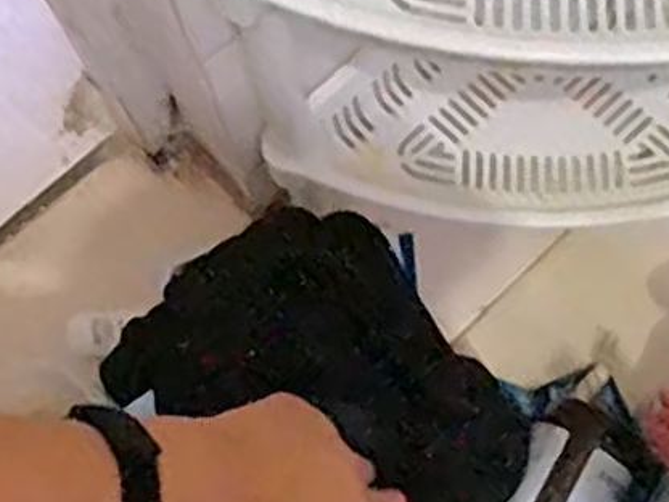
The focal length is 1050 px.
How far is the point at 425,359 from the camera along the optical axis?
0.714 metres

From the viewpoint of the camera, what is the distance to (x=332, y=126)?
0.752m

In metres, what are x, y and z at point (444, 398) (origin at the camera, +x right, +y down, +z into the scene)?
(0.075, 0.100, 0.708)

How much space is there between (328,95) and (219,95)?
0.283 feet

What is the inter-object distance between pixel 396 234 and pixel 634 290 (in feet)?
0.605

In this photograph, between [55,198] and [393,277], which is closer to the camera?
[393,277]

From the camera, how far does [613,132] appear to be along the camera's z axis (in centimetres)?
76.4

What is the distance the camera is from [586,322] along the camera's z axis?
0.785m

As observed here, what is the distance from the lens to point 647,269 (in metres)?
0.798

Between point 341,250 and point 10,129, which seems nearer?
point 341,250

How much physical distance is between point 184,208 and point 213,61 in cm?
20.0

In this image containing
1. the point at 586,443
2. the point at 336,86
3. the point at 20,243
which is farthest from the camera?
the point at 20,243

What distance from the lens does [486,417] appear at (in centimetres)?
69.9

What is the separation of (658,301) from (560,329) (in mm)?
75

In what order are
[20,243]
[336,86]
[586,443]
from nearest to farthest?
1. [586,443]
2. [336,86]
3. [20,243]

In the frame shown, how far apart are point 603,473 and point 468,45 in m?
0.313

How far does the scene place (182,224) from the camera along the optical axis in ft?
2.798

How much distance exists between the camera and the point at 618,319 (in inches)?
30.59

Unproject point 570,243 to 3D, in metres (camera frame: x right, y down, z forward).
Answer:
(0.181, -0.006, 0.801)

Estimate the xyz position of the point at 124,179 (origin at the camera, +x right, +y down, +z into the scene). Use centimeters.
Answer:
(-16.9, -5.8, 85.5)

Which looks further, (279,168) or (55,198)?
(55,198)

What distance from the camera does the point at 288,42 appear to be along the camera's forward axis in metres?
0.693

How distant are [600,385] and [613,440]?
2.93 inches
